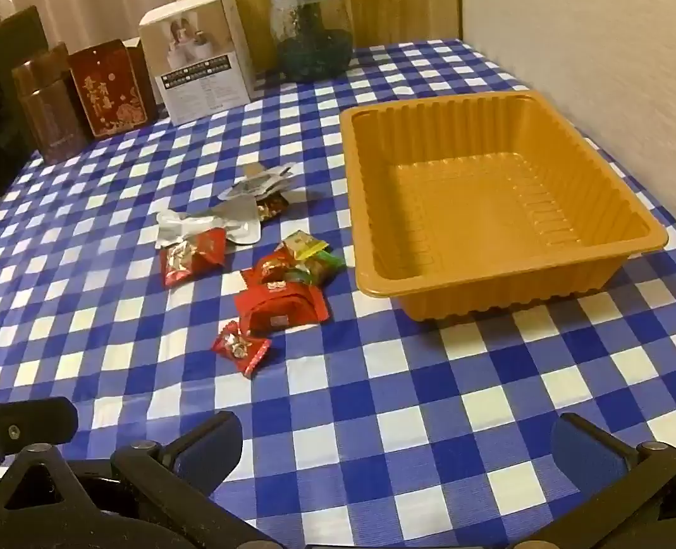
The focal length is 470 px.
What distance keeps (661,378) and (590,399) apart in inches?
2.31

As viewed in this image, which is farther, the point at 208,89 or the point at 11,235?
the point at 208,89

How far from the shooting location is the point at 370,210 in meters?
0.358

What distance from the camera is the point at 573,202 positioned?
38.2cm

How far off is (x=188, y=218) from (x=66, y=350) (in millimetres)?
178

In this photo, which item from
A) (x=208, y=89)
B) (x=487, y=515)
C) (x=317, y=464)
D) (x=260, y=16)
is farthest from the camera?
(x=260, y=16)

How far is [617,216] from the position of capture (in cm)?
31.7

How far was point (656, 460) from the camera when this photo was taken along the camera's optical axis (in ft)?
0.216

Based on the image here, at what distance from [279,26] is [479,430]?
66.2cm

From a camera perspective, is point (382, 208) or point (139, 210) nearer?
point (382, 208)

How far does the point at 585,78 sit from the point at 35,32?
121.1 cm

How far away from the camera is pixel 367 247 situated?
0.313 meters

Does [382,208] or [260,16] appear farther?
[260,16]

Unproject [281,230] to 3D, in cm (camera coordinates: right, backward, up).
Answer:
(-5.5, -45.4, 4.2)

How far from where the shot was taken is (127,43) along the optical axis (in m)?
0.659

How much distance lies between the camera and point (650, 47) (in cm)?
34.4

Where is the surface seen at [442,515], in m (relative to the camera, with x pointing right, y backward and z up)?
(0.056, -0.235, -0.135)

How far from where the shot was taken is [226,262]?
0.436 meters

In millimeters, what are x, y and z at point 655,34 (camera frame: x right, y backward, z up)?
(288, -329, 235)

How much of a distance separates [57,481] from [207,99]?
28.40 inches

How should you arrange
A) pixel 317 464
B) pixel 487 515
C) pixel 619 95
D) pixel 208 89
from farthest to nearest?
1. pixel 208 89
2. pixel 619 95
3. pixel 317 464
4. pixel 487 515

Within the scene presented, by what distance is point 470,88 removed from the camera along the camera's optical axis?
0.633 m

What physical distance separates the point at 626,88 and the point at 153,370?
0.526 m
